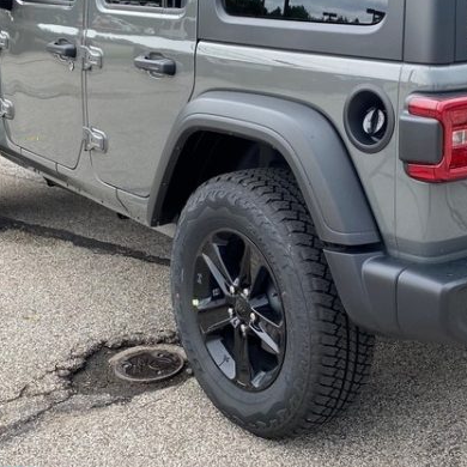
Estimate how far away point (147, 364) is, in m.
3.557
